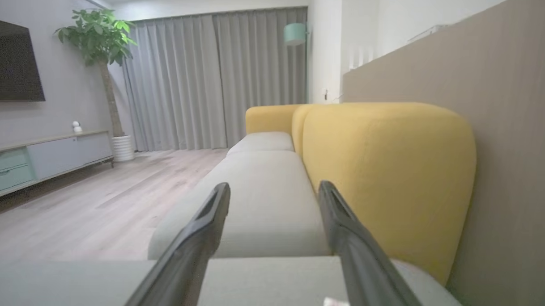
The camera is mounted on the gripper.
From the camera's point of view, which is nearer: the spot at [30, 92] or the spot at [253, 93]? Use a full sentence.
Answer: In the depth comparison of the spot at [30, 92] and the spot at [253, 93], the closer one is the spot at [30, 92].
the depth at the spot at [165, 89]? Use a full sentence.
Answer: Seen from the camera, the spot at [165, 89] lies at a depth of 3.78 m.
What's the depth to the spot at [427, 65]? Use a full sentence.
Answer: From the lens, the spot at [427, 65] is about 0.73 m away.
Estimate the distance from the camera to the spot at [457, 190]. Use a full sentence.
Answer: The distance from the camera to the spot at [457, 190] is 0.51 m.
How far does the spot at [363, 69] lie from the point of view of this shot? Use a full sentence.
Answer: The spot at [363, 69] sits 1.34 m from the camera.
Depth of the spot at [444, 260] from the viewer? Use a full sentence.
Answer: The camera sees the spot at [444, 260] at a depth of 0.55 m.
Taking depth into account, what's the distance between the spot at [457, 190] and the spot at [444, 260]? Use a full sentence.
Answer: The segment joining the spot at [457, 190] and the spot at [444, 260] has a length of 0.20 m.
